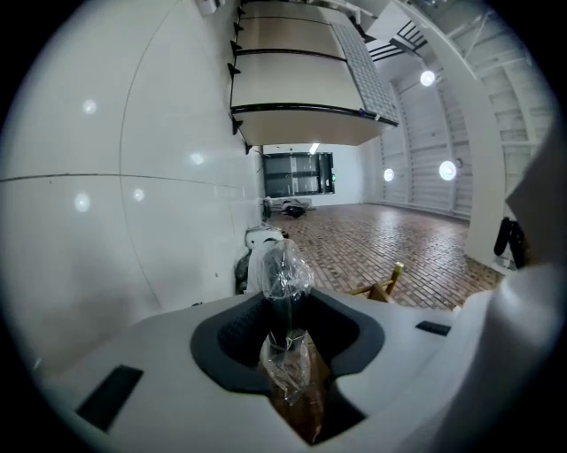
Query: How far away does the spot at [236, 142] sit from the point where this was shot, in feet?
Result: About 4.0ft.
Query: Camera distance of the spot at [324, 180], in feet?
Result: Depth: 18.5ft.
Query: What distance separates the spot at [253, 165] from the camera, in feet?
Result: Looks like 8.4ft.
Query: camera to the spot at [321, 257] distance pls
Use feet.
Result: That's 4.6ft.
